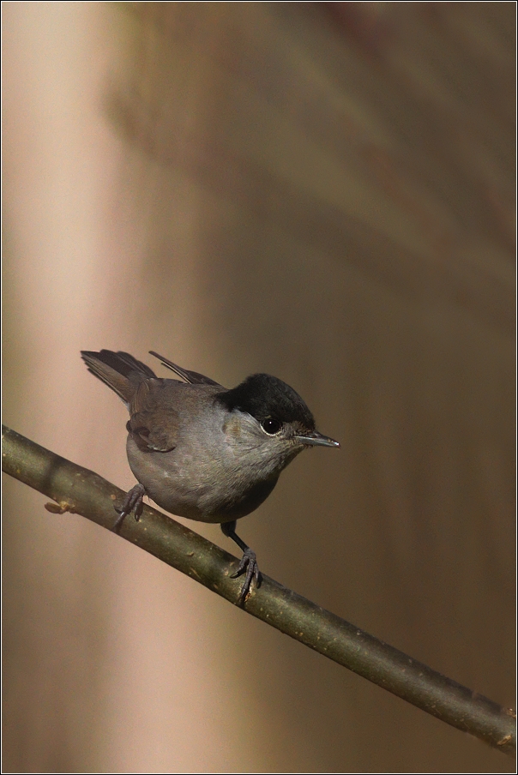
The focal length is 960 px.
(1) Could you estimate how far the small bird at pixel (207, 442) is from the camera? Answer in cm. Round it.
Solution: 30
